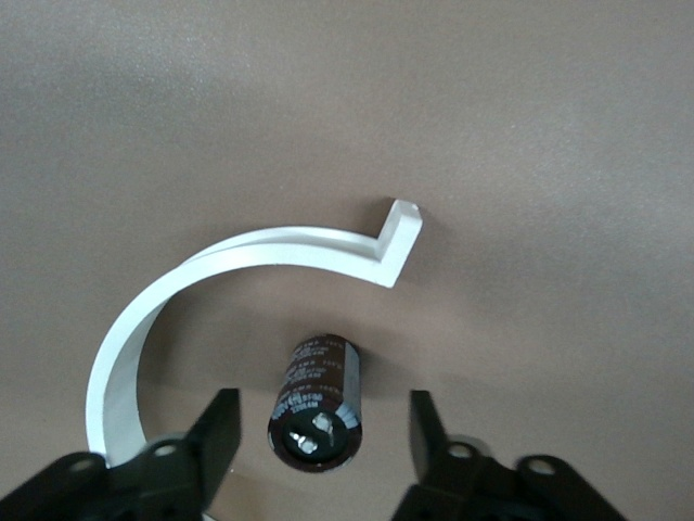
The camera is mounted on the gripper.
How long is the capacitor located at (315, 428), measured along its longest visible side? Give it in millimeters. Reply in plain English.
In the real world, the longest dimension of the capacitor located at (315, 428) is about 49 millimeters.
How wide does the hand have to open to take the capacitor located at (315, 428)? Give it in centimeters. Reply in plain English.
The capacitor located at (315, 428) measures 2.6 centimeters across.
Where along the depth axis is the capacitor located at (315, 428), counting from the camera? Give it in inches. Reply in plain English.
The z-distance from the camera to the capacitor located at (315, 428) is 5.1 inches.
